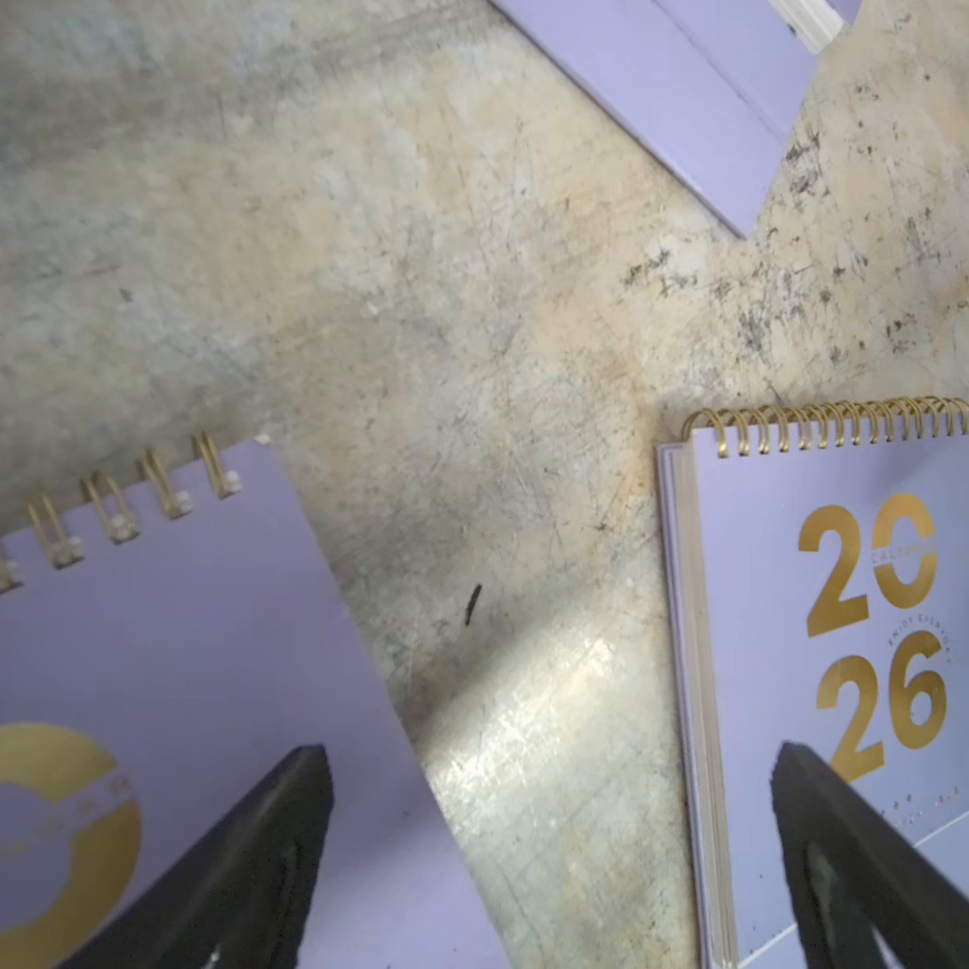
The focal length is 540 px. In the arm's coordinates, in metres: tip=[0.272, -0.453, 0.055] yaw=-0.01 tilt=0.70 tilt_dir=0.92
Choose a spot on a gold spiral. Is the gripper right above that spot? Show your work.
Gold spiral: at (908, 418)
Where the gripper would land: (477, 706)
Error right in the picture ≈ 0.150 m
Error up in the picture ≈ 0.074 m
Picture right, in the arm's axes = (cos(yaw), sin(yaw)) = (cos(-0.01), sin(-0.01)) = (1.000, -0.010)
Picture up, in the arm's axes = (-sin(yaw), cos(yaw)) = (0.010, 1.000)
Move = error right × picture right + error up × picture up = 0.150 × (1.000, -0.010) + 0.074 × (0.010, 1.000) = (0.151, 0.072) m
New position = tip + move = (0.272, -0.453) + (0.151, 0.072) = (0.423, -0.381) m
Distance to move = √(0.151² + 0.072²) = 0.167 m
Lined up (within 0.02 m)? 0.167 ≥ 0.02, so no
